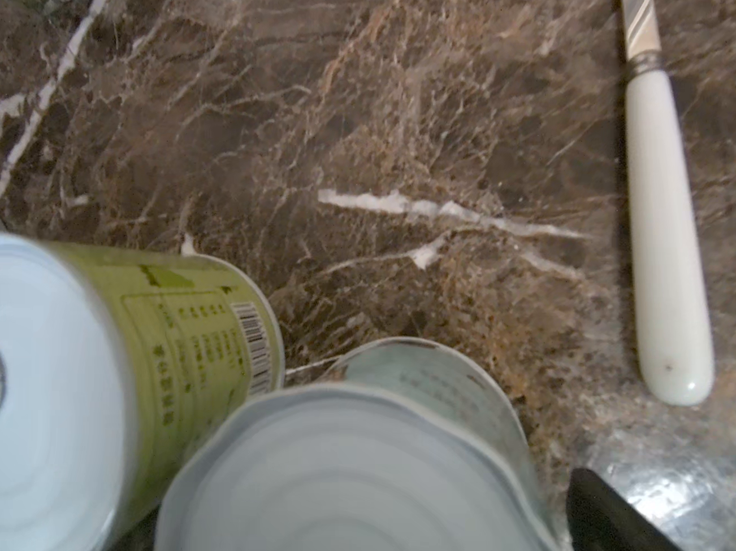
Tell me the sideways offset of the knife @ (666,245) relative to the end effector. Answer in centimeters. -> Right: 7.2 centimeters
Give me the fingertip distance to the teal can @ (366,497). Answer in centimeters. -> 3.7 centimeters
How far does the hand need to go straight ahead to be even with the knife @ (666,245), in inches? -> 1.1 inches
